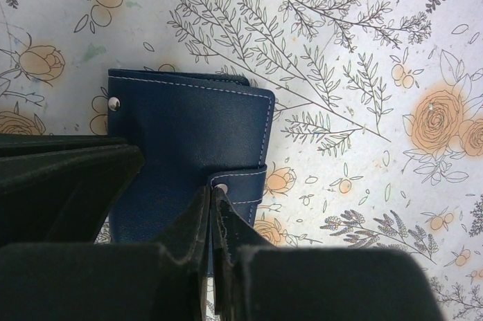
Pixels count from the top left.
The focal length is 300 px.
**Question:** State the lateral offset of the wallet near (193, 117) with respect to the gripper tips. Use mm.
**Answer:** left 8mm

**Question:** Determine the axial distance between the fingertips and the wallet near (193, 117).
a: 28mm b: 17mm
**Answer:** a: 28mm

